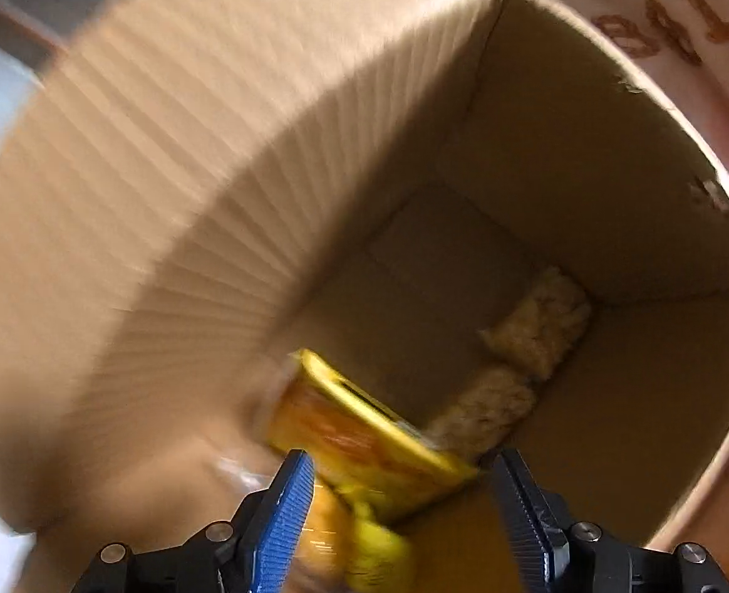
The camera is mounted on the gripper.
For pixel (621, 551) versus pixel (644, 494), the deeper object is pixel (644, 494).
Looking through the camera, pixel (547, 561) is about 0.06 metres away.
The camera depth at pixel (208, 553) is 0.06 metres.
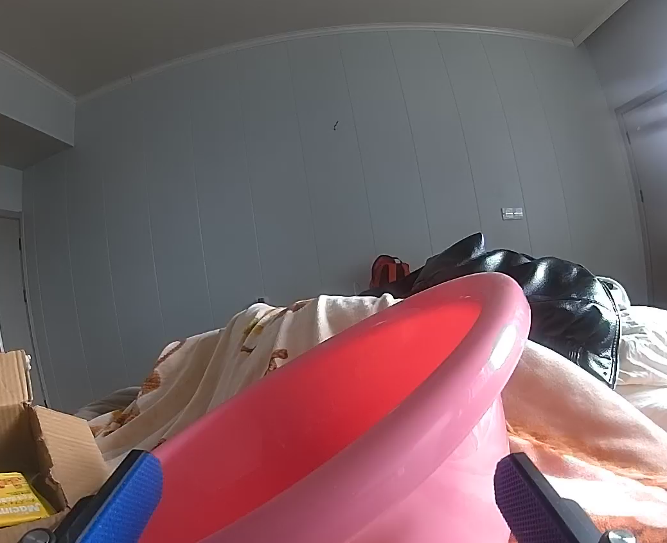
For pixel (617, 89) versus pixel (292, 349), the deeper object is pixel (617, 89).
Looking through the camera, pixel (172, 184) is about 2.79 metres away.
The camera depth at pixel (81, 160) is 2.80 metres.
